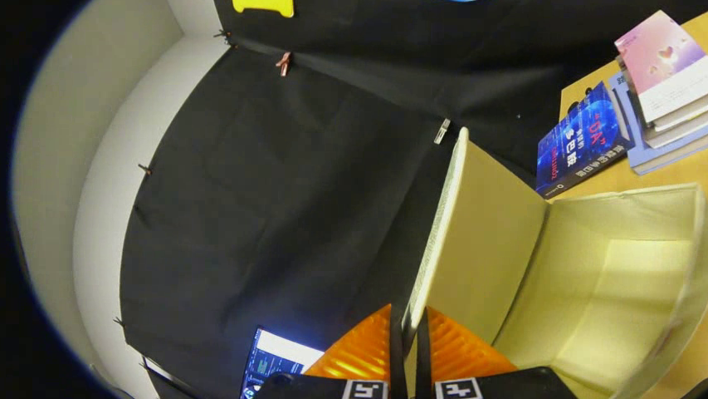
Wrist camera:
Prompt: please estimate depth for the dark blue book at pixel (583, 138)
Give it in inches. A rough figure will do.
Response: 14 in.

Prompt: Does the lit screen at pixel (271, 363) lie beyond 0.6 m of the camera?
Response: Yes.

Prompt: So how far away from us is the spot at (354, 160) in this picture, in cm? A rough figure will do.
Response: 93 cm.

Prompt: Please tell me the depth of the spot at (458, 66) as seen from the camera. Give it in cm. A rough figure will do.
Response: 72 cm.

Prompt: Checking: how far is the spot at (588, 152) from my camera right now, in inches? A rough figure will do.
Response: 13 in.

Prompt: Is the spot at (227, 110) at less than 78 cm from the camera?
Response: No.

